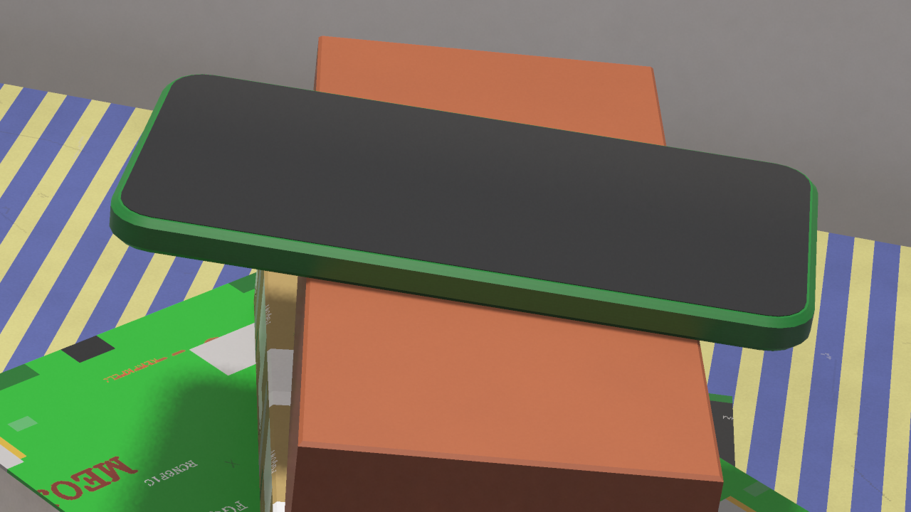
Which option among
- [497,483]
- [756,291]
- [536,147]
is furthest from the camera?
[536,147]

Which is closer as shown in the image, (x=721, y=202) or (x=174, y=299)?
(x=721, y=202)

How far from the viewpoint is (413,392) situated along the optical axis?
1.884 feet

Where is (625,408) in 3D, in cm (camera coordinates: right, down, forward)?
(3.3, 3.0, 57.8)

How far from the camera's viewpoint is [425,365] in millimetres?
583

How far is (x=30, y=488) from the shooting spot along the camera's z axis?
2.183 feet

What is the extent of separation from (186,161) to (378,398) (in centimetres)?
8.5

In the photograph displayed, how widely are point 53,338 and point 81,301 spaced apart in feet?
0.074

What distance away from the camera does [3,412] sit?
0.689 meters

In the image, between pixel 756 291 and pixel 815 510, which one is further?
pixel 815 510

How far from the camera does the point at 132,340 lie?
0.723m

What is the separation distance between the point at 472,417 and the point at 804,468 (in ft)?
0.971

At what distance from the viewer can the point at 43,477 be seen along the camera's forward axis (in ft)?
2.193

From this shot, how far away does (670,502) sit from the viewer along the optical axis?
1.846 feet

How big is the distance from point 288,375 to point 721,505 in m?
0.107

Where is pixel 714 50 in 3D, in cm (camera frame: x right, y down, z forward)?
(8.7, -6.9, 98.2)

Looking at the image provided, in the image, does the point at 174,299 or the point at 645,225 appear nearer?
the point at 645,225

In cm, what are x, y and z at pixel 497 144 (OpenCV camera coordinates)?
(0.9, -2.5, 65.0)

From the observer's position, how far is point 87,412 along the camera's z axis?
2.275 ft

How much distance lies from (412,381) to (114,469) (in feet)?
0.399

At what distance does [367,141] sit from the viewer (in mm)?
645

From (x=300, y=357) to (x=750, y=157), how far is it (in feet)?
1.400

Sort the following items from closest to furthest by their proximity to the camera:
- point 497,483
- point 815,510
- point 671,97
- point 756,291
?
point 497,483, point 756,291, point 815,510, point 671,97
